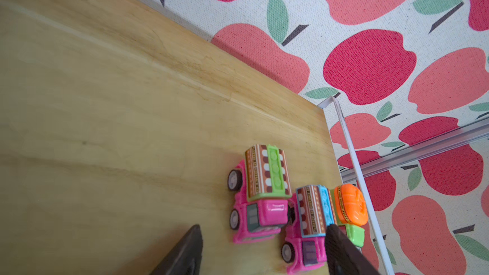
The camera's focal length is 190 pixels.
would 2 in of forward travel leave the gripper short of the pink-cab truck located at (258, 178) no
